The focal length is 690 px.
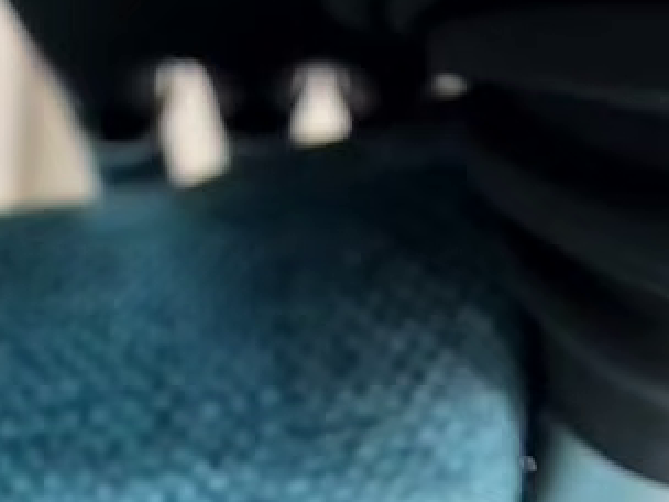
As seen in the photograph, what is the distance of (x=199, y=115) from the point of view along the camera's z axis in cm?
11.0

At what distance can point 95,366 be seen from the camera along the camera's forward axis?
7.2 cm

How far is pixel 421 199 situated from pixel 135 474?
46 mm

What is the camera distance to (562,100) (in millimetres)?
69

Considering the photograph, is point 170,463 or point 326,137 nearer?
point 170,463

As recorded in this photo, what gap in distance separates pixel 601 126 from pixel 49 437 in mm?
61

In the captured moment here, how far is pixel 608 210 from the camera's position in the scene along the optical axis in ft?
0.211

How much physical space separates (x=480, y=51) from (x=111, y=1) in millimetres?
46

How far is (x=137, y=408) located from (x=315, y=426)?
0.063ft

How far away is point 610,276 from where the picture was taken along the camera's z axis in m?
0.068

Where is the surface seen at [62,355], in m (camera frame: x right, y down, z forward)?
(-0.028, 0.011, 0.071)

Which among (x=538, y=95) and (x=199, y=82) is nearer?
(x=538, y=95)

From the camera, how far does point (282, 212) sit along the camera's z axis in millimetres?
86

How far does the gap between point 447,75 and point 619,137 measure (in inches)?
0.68

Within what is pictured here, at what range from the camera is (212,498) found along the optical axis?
0.070m

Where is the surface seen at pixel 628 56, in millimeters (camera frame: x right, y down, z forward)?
(23, -14, 57)

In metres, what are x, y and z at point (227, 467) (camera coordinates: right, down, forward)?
(-0.012, 0.023, 0.071)

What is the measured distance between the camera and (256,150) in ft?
0.311

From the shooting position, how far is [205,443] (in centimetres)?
7.2

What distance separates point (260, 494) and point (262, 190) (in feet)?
0.123
